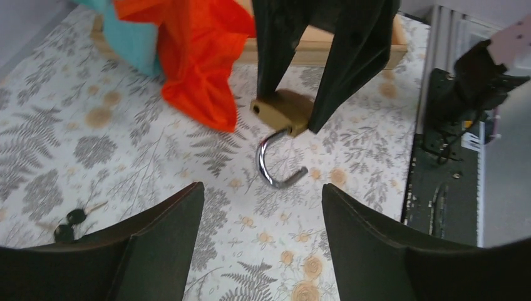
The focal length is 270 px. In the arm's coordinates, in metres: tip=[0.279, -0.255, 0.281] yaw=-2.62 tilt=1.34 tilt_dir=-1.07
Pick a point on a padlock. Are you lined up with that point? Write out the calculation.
Padlock: pixel (282, 110)
Where the gripper would land if lowered vertically: (247, 249)
Offset right in the picture: about 0.016 m
Offset up in the picture: about 0.070 m
Picture right, in the arm's axes = (cos(yaw), sin(yaw)) = (cos(-2.62), sin(-2.62)) = (-0.867, -0.498)
Picture up, in the arm's axes = (-sin(yaw), cos(yaw)) = (0.498, -0.867)
Move = offset right * picture right + offset up * picture up = 0.016 * (-0.867, -0.498) + 0.070 * (0.498, -0.867) = (0.021, -0.069) m
Target = tip + move = (0.279, -0.255) + (0.021, -0.069) = (0.300, -0.324) m
Length of the move = sqrt(0.021^2 + (-0.069)^2) = 0.072 m
Lined up (within 0.02 m)? 0.072 >= 0.02, so no
